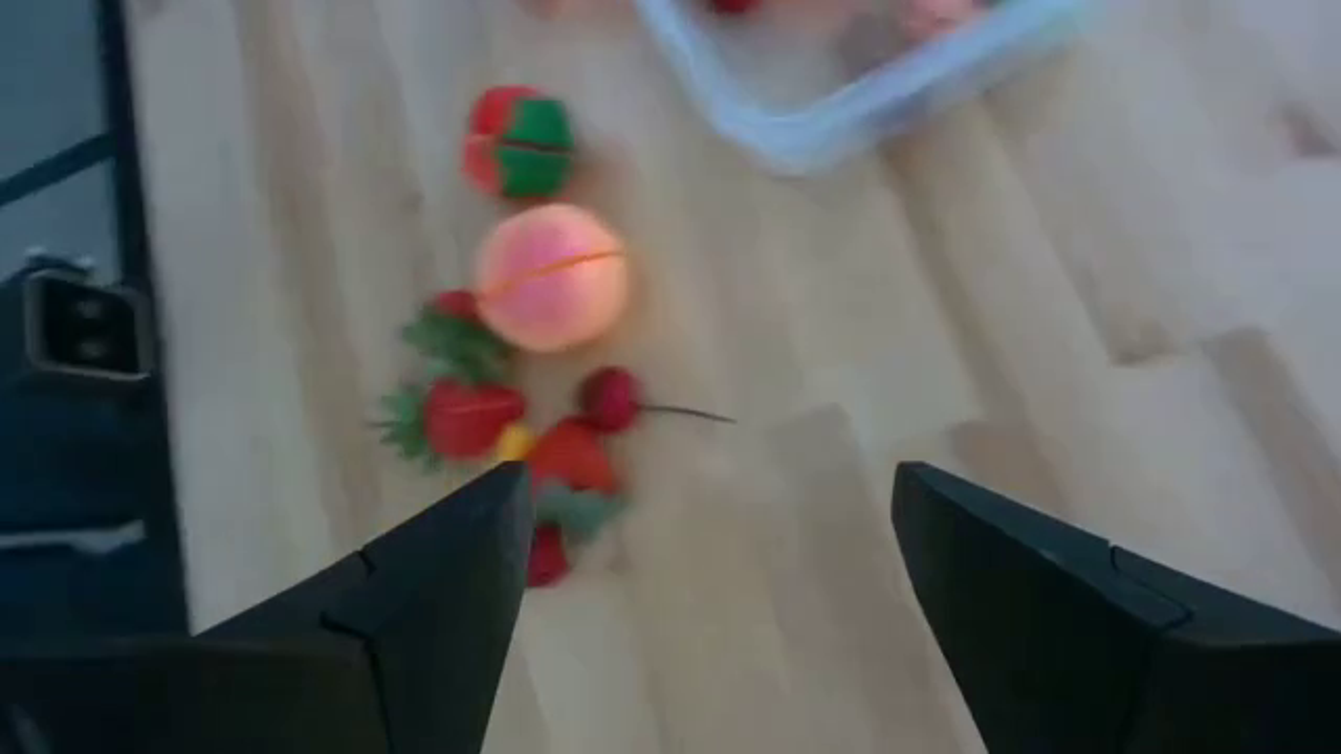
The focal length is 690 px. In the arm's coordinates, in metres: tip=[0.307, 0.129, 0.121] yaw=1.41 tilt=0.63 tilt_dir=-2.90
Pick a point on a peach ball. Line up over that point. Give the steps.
Peach ball: at (550, 277)
Going straight down, the gripper lands at: (804, 507)
Gap right in the image ≈ -0.075 m
Gap up in the image ≈ 0.073 m
Image right, in the arm's axes = (cos(yaw), sin(yaw)) = (cos(1.41), sin(1.41)) = (0.160, 0.987)
Image up, in the arm's axes = (-sin(yaw), cos(yaw)) = (-0.987, 0.160)
Move = gap right × image right + gap up × image up = -0.075 × (0.160, 0.987) + 0.073 × (-0.987, 0.160) = (-0.084, -0.062) m
Goal = tip + move = (0.307, 0.129) + (-0.084, -0.062) = (0.223, 0.067) m
Distance to move = √((-0.084)² + (-0.062)²) = 0.104 m
Lined up before moving (within 0.02 m)? 0.104 ≥ 0.02, so no
